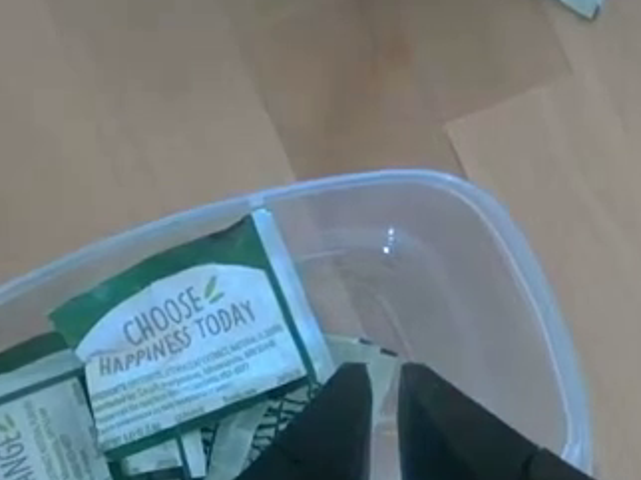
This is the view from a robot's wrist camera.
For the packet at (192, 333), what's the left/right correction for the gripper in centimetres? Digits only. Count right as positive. -3.8
